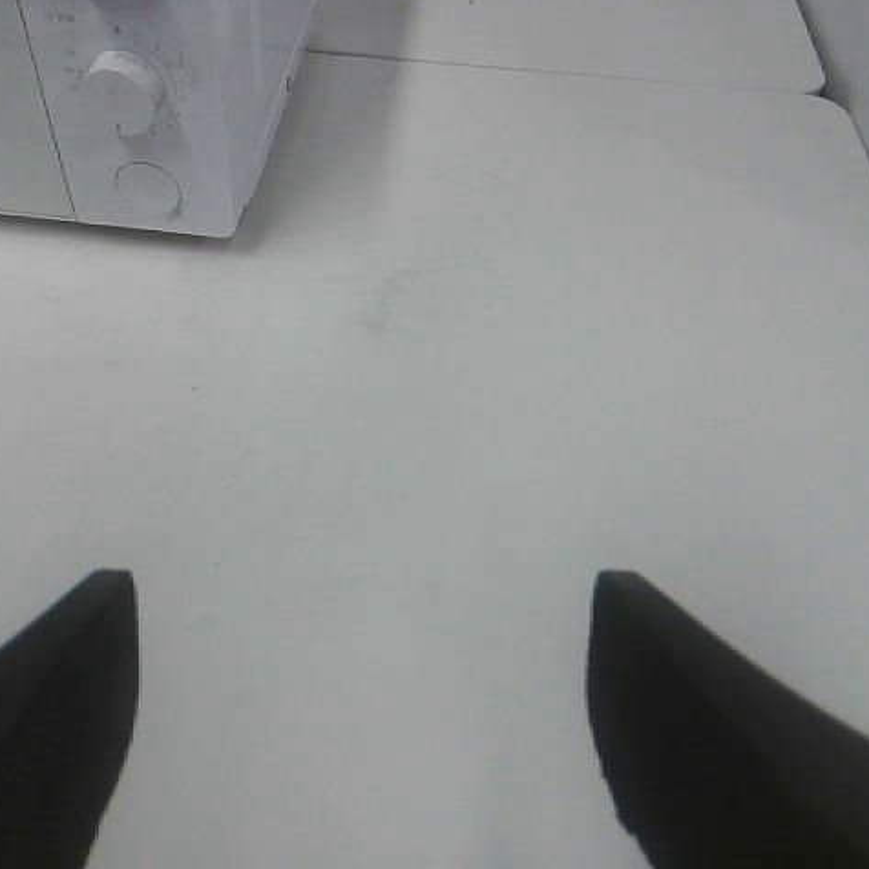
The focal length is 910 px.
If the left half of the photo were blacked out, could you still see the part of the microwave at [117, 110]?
no
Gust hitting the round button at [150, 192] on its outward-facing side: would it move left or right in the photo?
right
